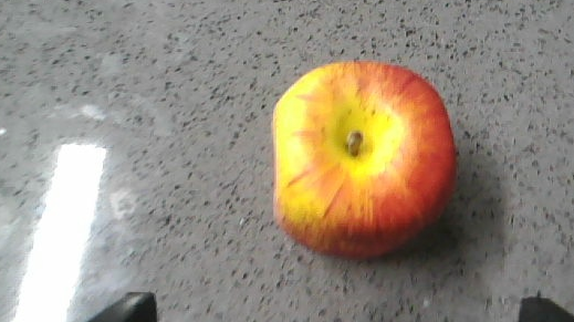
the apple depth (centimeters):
18.7
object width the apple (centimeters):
6.2
